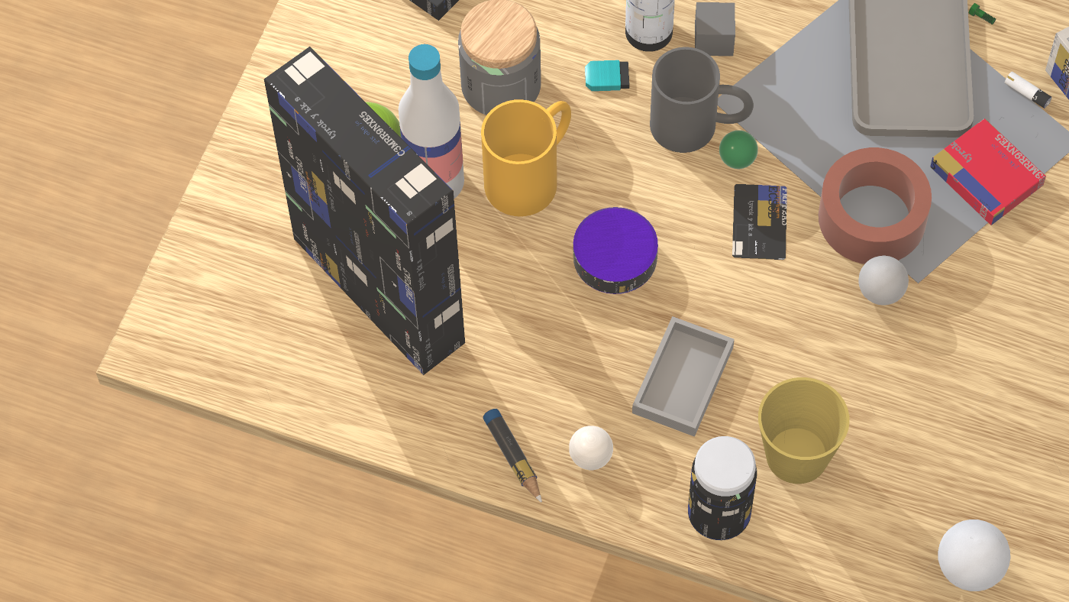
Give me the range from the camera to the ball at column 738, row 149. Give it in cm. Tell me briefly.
Depth: 272cm.

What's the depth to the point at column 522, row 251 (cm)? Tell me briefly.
Somewhere near 271cm.

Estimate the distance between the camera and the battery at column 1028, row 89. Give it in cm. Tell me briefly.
That's 278cm.

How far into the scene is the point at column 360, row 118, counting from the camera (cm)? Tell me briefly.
Around 243cm.

